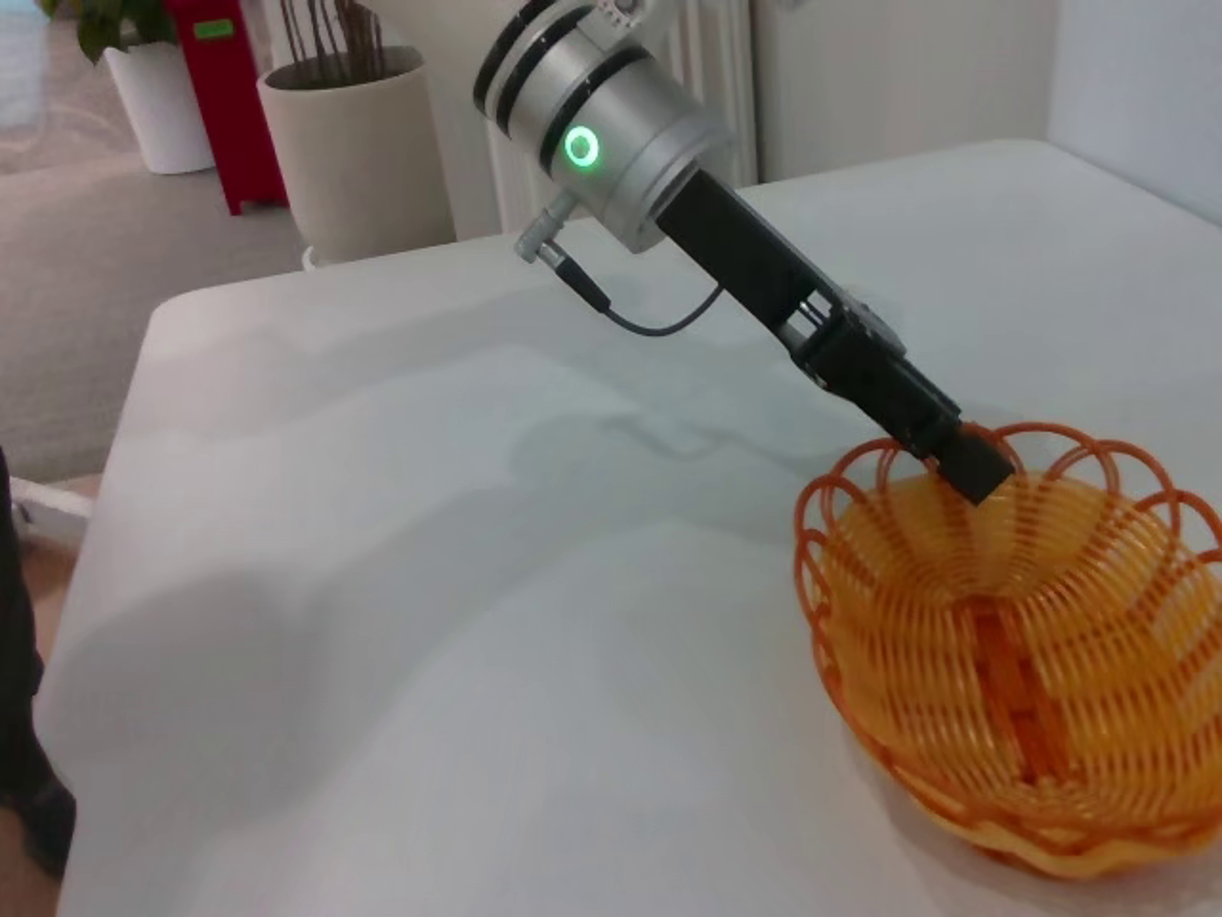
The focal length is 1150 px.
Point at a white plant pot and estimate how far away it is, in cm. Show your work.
Position in the image: (149, 75)
Endpoints: (141, 46), (179, 172)
Span in pixels = √((179 - 141)² + (172 - 46)²) = 132 px
True span ≈ 31.8 cm
Depth = focal length · true span / span in pixels = 1150 · 31.8 / 132 = 277.0 cm
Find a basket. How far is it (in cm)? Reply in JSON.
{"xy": [1020, 648], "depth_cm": 35.5}
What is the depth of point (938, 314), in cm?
57.9
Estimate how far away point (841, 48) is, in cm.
139.7
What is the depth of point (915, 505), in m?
0.390
